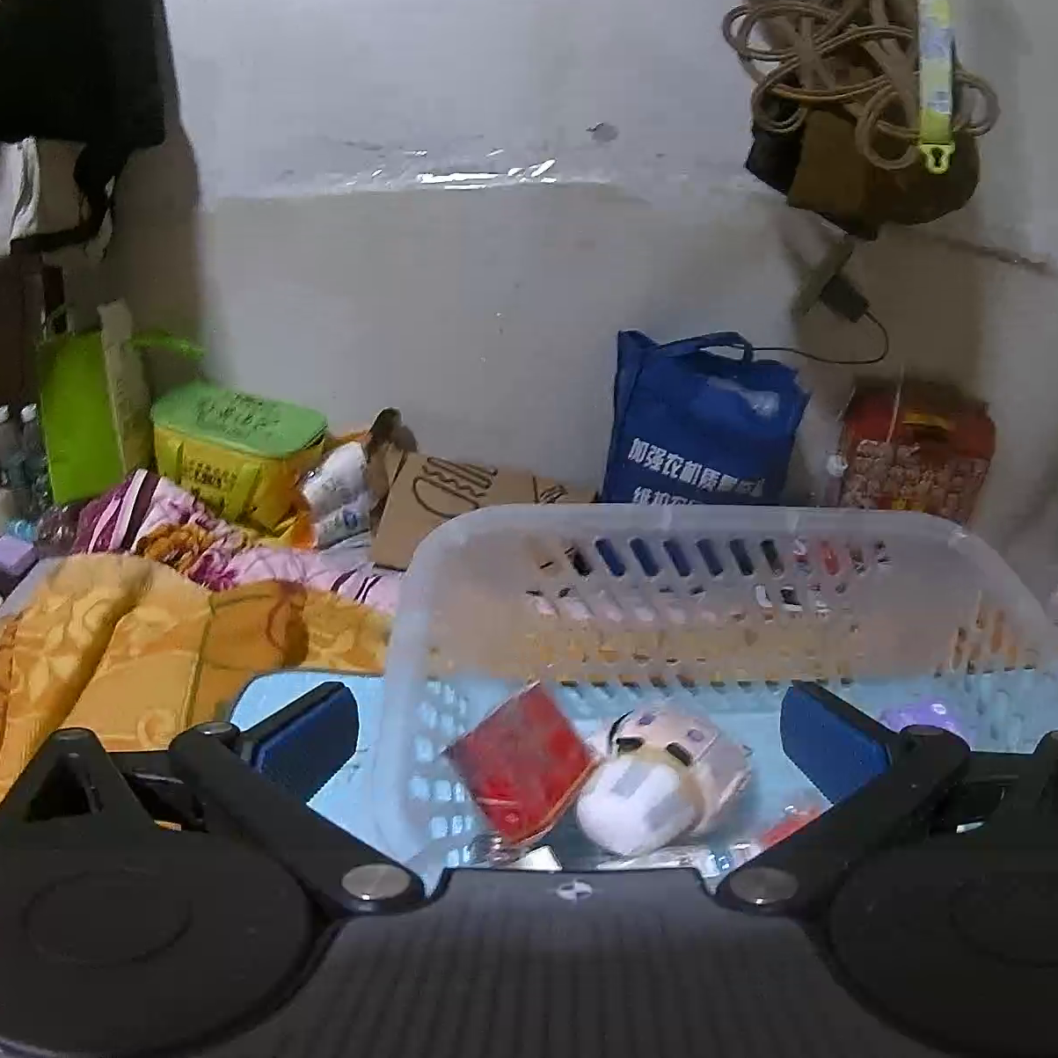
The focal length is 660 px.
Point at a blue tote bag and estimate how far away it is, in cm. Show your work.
Pixel: (702, 425)
Edges: (614, 415), (799, 421)
Span in pixels = √((799 - 614)² + (421 - 415)²) = 185 px
Actual span ≈ 25.2 cm
Distance from the camera = focal length × actual span / span in pixels = 660 × 25.2 / 185 = 89.9 cm
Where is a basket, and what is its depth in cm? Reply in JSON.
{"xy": [692, 607], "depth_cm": 32.6}
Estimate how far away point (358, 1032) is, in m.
0.038
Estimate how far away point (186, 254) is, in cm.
84.6
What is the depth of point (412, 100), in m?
0.732
